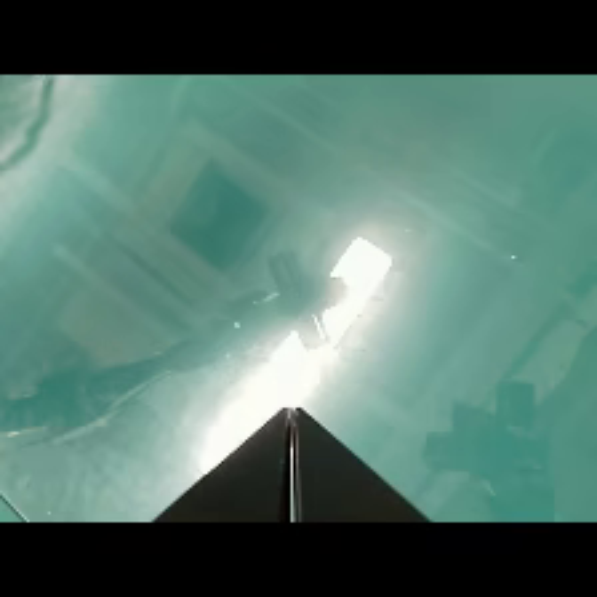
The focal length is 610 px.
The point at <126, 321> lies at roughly seventeen inches from the camera.
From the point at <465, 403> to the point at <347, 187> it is six inches.
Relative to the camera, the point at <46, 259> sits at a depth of eighteen inches.
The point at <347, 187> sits sixteen inches from the camera.
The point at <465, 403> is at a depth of fifteen inches.
